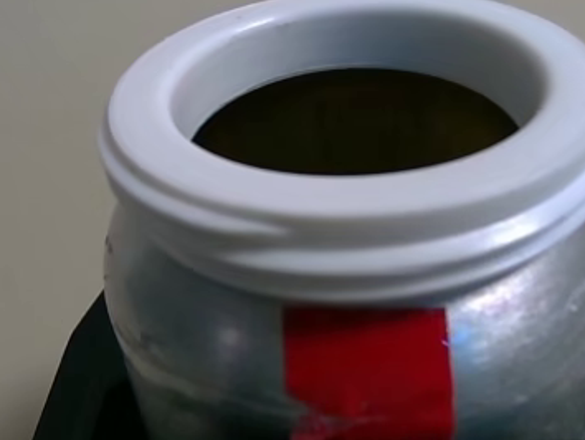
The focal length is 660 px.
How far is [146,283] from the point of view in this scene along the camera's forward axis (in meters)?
0.073

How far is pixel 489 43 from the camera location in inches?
3.42

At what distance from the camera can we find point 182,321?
70mm

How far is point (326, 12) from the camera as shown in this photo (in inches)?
3.66

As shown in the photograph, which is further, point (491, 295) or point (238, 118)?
point (238, 118)

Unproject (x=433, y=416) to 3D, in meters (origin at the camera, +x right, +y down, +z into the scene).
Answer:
(0.014, 0.019, 0.063)

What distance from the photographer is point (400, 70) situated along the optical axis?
0.096 meters

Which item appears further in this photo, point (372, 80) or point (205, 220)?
point (372, 80)

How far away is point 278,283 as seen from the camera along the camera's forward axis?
0.064 meters

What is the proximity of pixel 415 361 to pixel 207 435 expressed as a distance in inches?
0.98

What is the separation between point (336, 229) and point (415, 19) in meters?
0.043

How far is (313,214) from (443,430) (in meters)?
0.024

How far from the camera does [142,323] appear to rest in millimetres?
73

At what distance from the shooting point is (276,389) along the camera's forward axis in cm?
6.5

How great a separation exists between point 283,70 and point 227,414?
0.167 feet

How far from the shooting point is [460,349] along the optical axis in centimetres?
6.5

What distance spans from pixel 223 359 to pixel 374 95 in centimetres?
5.0

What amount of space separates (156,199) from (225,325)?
15 millimetres

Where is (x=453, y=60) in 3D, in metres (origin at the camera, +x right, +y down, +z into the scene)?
(0.023, -0.023, 0.091)

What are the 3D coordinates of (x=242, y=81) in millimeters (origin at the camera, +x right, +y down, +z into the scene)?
(-7, -20, 94)

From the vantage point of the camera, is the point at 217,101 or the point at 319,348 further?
the point at 217,101
